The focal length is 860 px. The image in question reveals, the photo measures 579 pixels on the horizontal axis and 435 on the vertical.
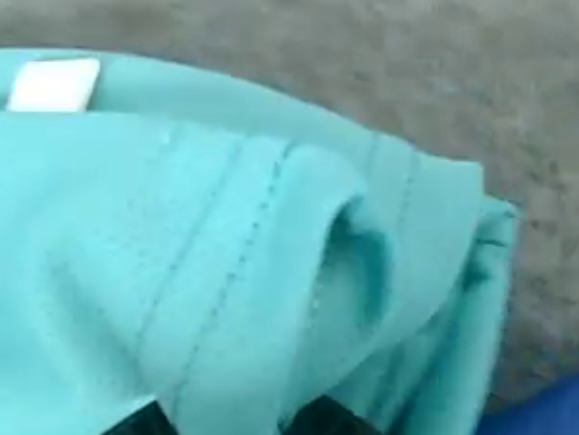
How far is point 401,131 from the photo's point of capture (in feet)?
0.652

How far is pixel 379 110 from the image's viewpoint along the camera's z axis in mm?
200

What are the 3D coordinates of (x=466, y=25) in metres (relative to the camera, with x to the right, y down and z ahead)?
(0.041, -0.044, 0.203)

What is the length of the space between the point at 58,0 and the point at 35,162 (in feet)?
0.285

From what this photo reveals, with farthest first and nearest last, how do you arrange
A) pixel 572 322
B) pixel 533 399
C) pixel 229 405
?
1. pixel 572 322
2. pixel 533 399
3. pixel 229 405

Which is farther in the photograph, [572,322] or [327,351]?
[572,322]

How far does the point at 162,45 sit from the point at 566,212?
0.328ft

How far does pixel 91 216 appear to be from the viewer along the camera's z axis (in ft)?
0.417

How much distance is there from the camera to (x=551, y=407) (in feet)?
0.530

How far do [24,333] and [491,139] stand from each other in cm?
11.6

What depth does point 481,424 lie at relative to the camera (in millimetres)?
163

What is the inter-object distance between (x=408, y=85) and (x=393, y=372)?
8.3 centimetres

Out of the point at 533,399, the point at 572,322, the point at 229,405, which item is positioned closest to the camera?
the point at 229,405

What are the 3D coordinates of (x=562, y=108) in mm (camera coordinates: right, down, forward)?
(63, -25, 199)

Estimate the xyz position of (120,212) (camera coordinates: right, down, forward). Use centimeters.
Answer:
(-2.5, -0.1, 12.7)

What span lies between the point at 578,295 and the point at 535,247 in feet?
0.047

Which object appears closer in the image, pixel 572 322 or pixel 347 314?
pixel 347 314

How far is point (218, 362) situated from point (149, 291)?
14mm

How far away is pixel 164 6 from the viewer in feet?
0.671

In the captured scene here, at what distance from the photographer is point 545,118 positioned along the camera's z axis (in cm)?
19.9

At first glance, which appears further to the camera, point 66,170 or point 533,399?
point 533,399

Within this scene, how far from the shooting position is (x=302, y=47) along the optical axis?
20.2cm

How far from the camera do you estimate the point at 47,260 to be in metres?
0.127
